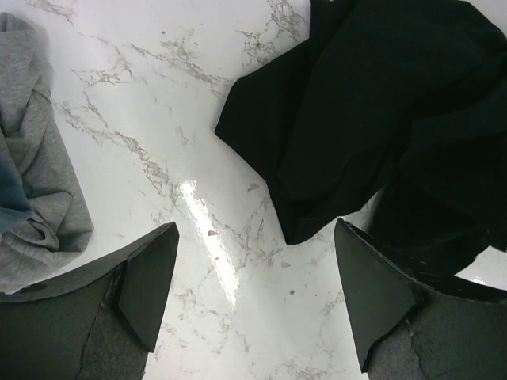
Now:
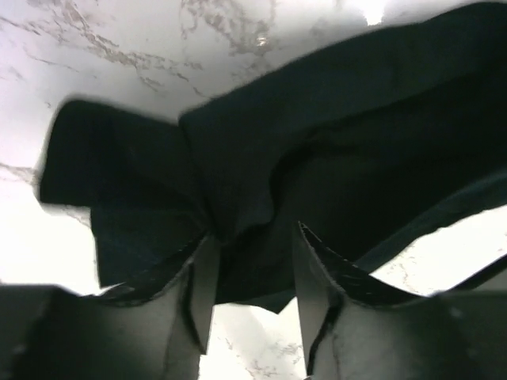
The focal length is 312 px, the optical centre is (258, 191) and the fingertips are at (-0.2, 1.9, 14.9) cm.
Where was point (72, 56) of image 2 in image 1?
[175, 73]
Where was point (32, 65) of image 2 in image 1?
[154, 76]
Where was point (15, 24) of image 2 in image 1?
[152, 55]
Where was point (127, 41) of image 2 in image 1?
[208, 68]
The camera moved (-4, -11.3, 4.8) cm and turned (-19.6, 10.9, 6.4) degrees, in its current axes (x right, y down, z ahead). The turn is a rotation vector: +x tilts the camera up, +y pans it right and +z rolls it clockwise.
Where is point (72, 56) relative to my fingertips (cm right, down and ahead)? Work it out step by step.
Same point in image 1: (175, 73)
Lens distortion: small
Without the rotation = (175, 73) rotated by (19.6, -10.9, -6.4) degrees = (53, -75)
Disparity in y = -75 - 56 = -131 px
Pixels from centre = -75 - 191 = -266 px
Depth = (focal length * move down - pixels from centre * move ahead) / disparity = (312 * (-11.3) - (-266) * 4.8) / (-131) = (-3525.6 - (-1276.8)) / (-131) = -2248.8 / (-131) = 17.2 cm
Right of the camera ≈ -10.4 cm
Down from the camera ≈ -7.6 cm
Offset = (right, down, depth) - fingertips = (-10.4, -7.6, 17.2) - (-0.2, 1.9, 14.9) = (-10.2, -9.5, 2.3) cm
Between the fingers? no
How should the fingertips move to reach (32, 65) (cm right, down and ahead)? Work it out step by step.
Same point in image 1: (154, 76)
Lens distortion: small
Without the rotation = (154, 76) rotated by (19.6, -10.9, -6.4) degrees = (24, -70)
Disparity in y = -70 - 65 = -135 px
Pixels from centre = -70 - 191 = -261 px
Depth = (focal length * move down - pixels from centre * move ahead) / disparity = (312 * (-11.3) - (-261) * 4.8) / (-135) = (-3525.6 - (-1252.8)) / (-135) = -2272.8 / (-135) = 16.8 cm
Right of the camera ≈ -12.3 cm
Down from the camera ≈ -6.9 cm
Offset = (right, down, depth) - fingertips = (-12.3, -6.9, 16.8) - (-0.2, 1.9, 14.9) = (-12.1, -8.8, 1.9) cm
Between the fingers? no
